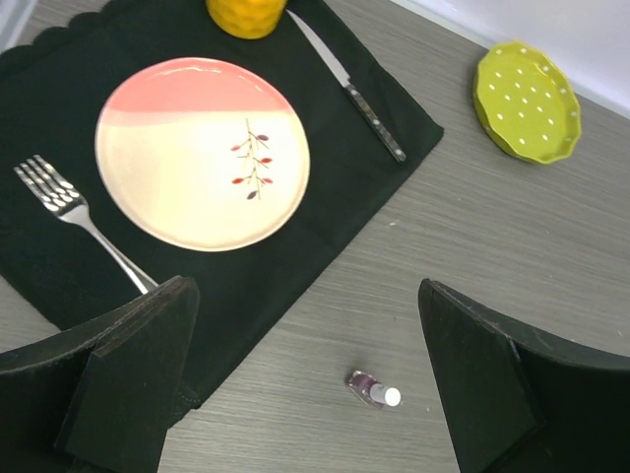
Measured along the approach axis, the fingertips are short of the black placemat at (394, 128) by 33.0 cm.
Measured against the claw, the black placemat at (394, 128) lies right.
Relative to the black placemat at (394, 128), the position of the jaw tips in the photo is lower.
